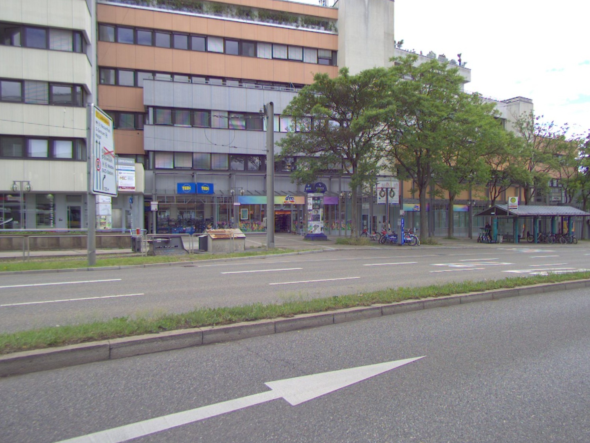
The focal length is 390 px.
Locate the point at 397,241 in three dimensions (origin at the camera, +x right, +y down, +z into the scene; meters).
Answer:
(6.97, 1.27, 26.99)

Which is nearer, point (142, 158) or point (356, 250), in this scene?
point (356, 250)

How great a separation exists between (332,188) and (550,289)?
3091 centimetres

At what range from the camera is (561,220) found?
4452 cm

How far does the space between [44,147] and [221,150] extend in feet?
46.5

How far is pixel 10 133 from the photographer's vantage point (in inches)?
1046

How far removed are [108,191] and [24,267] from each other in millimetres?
3994

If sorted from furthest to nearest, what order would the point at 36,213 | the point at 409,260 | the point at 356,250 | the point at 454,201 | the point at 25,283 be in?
the point at 454,201 → the point at 36,213 → the point at 356,250 → the point at 409,260 → the point at 25,283

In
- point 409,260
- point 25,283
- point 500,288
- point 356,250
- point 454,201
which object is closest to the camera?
point 500,288

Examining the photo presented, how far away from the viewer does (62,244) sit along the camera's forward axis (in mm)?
19543

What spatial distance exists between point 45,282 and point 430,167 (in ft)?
90.5

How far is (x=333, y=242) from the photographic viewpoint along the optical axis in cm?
2536

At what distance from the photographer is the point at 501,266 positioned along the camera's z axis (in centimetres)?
1429

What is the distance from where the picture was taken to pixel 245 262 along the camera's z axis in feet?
50.2

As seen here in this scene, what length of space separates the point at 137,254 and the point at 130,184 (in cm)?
1313

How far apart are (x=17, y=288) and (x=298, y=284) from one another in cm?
647

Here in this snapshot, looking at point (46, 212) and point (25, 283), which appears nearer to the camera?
point (25, 283)

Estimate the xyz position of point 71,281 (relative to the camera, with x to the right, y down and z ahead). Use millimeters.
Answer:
(-5733, 1476, 9740)

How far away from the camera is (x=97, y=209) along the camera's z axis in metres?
24.1

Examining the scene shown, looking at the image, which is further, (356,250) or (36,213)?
(36,213)

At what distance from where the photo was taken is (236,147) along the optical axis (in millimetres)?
36312

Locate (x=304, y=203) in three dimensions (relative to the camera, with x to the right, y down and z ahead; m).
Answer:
(0.91, -1.56, 35.92)

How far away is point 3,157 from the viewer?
26281 mm
